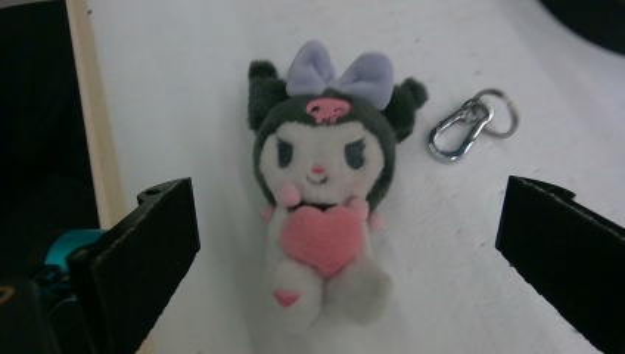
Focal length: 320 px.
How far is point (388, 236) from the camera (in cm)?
16.6
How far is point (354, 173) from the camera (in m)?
0.123
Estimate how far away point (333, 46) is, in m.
0.207
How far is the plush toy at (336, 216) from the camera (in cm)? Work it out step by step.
True size: about 9.9 cm
Edge pixels: (336, 78), (336, 317)
Size in pixels = 317 - 78 = 239 px
Depth = focal length * true size / size in pixels = 320 * 9.9 / 239 = 13.3 cm
